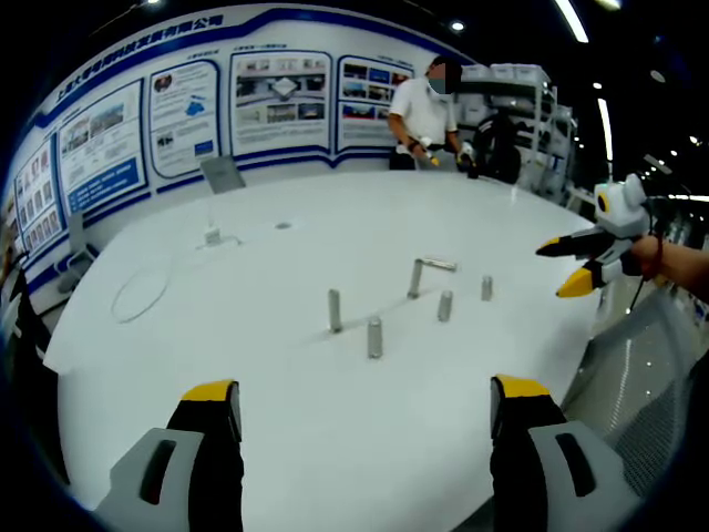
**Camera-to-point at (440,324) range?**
Approximately 0.286 meters.

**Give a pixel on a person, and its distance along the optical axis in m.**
(427,111), 1.300 meters

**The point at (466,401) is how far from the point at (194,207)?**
Best guess: 1.009 meters.

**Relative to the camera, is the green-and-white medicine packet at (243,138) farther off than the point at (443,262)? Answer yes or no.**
I'd need a view that shows the green-and-white medicine packet, and this one doesn't.

